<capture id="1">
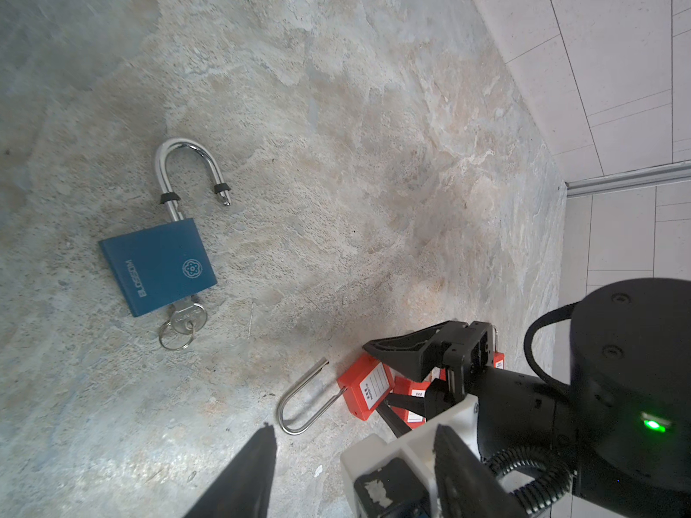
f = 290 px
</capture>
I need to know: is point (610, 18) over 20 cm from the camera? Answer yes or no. Yes
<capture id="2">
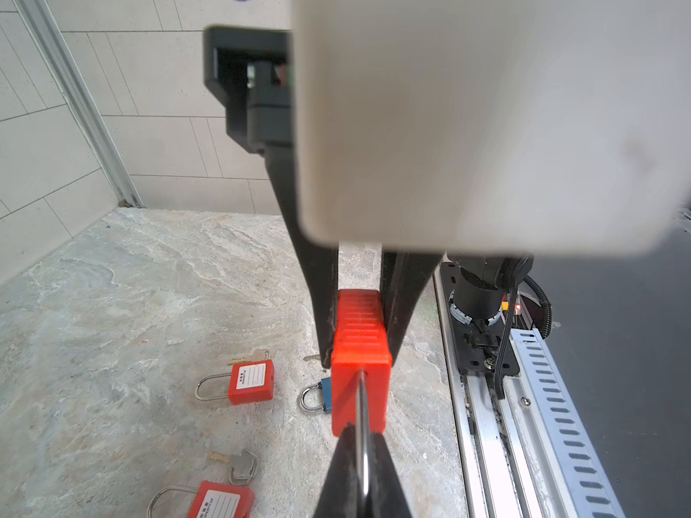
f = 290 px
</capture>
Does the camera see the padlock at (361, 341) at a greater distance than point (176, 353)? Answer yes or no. No
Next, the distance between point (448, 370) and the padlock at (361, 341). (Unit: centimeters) 29.4 cm
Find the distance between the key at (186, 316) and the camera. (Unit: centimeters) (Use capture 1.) 17.0 cm
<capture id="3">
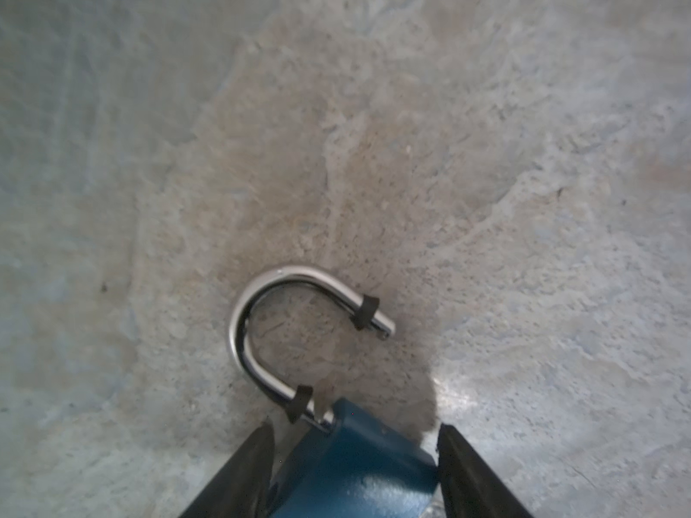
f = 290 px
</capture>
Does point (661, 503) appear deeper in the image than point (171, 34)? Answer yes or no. Yes
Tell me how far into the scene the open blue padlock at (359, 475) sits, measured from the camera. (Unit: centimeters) 7.8 cm
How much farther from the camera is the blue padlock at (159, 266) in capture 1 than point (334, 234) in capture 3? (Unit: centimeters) 7.5 cm
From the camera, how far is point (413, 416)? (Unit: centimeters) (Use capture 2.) 30.9 cm
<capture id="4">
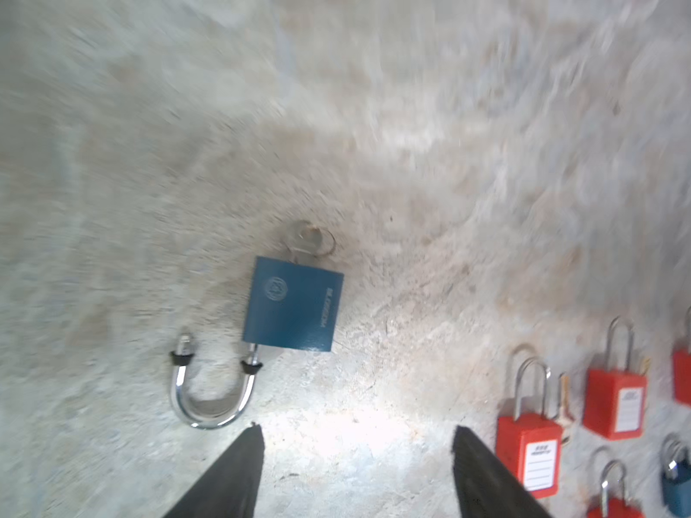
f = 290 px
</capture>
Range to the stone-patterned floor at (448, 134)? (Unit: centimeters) 18.6 cm
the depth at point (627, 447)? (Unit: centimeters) 23.8 cm
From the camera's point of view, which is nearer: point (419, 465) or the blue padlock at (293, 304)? The blue padlock at (293, 304)
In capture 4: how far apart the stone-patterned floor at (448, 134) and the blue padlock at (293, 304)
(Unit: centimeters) 13.9 cm
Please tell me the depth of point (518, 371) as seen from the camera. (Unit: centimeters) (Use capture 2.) 33.2 cm
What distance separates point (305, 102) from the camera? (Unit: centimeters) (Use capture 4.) 16.0 cm
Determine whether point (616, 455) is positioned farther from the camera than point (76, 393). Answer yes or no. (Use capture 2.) No
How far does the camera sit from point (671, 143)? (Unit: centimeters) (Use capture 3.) 8.1 cm
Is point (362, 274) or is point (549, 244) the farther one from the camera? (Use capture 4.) Point (549, 244)
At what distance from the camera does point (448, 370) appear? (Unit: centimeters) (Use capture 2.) 35.1 cm
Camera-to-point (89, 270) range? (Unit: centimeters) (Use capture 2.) 52.7 cm
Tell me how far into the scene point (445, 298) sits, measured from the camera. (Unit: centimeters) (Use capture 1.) 37.0 cm
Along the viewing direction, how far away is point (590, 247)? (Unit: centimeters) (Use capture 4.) 22.3 cm
